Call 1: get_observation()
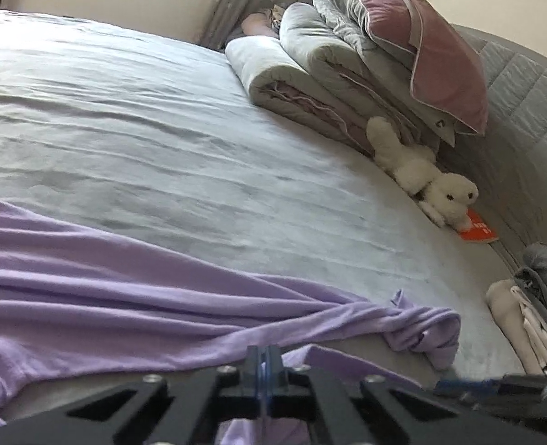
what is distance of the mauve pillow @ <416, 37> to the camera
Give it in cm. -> 59.6 centimeters.
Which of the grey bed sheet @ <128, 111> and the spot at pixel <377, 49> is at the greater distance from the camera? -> The spot at pixel <377, 49>.
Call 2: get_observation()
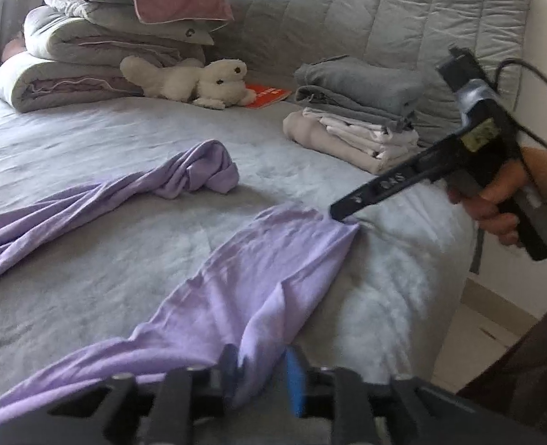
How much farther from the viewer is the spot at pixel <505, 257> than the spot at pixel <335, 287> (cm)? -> 67.8 centimeters.
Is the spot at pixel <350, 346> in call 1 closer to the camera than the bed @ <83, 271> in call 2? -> No.
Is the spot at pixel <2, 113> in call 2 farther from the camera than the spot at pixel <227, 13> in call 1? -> No.
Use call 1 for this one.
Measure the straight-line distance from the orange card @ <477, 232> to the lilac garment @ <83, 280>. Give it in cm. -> 82.3 centimeters.
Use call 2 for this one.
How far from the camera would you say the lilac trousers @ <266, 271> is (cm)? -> 23.5 centimeters.
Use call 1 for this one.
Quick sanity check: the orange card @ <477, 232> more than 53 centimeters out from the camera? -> Yes.
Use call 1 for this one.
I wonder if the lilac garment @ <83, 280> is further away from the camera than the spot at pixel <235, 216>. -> No.
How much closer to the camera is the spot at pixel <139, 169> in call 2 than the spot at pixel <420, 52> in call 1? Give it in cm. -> 23.2 centimeters.
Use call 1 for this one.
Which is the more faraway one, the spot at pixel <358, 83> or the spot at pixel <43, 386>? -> The spot at pixel <358, 83>.
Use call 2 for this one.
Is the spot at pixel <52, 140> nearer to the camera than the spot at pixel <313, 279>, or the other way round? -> The spot at pixel <313, 279>.
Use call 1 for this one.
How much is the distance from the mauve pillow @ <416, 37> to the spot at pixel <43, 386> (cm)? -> 78.3 centimeters.
